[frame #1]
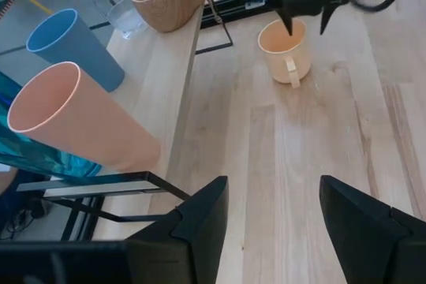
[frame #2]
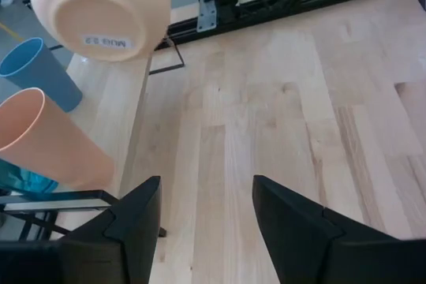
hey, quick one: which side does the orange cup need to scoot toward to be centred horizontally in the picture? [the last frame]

right

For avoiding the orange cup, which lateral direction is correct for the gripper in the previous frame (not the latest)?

right

